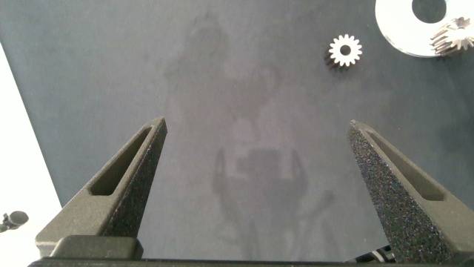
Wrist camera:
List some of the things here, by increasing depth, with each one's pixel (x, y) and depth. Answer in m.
- small white gear: [458, 34]; 0.298 m
- small white gear: [344, 51]; 0.328 m
- white ring: [396, 20]; 0.334 m

